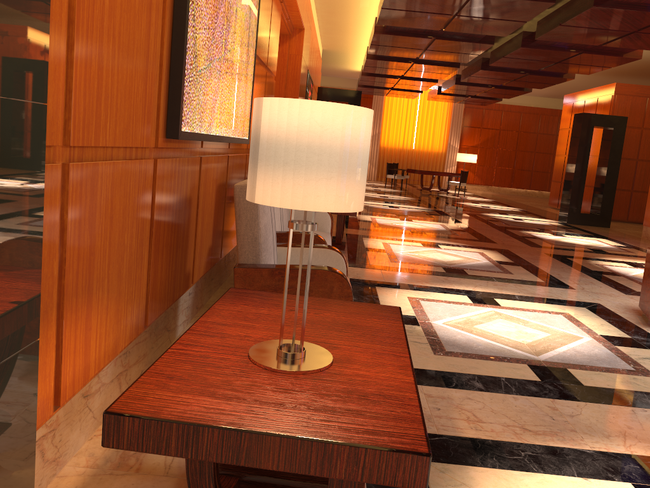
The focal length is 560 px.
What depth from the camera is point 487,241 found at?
338 inches

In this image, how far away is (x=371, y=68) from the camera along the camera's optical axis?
46.9 ft

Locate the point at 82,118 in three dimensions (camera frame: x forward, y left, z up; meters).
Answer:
(1.69, 0.73, 0.31)

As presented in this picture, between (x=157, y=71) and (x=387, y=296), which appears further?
(x=387, y=296)

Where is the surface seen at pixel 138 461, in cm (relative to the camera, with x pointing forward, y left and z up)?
(198, 66, -85)

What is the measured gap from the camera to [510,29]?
348 inches

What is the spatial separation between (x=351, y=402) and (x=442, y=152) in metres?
23.4

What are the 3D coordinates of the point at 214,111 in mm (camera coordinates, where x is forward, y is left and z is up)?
(3192, 625, 623)

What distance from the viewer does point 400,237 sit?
26.3ft

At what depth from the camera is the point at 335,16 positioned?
13.0 metres

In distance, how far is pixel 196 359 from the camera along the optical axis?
1580 mm

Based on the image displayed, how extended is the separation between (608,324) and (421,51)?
27.3 feet

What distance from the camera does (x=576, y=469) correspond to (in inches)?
87.3

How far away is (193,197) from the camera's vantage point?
3114 millimetres

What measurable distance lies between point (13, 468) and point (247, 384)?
0.60 metres

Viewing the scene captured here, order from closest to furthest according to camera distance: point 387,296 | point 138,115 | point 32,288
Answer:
point 32,288
point 138,115
point 387,296

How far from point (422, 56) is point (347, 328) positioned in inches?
426

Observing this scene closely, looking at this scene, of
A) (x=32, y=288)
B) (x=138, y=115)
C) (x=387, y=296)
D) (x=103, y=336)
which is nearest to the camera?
(x=32, y=288)

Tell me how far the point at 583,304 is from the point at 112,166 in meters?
4.46

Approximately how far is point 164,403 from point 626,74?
18460 mm

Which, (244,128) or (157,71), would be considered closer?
(157,71)

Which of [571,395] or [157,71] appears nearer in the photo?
[157,71]

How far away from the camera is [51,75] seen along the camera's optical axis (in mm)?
1486
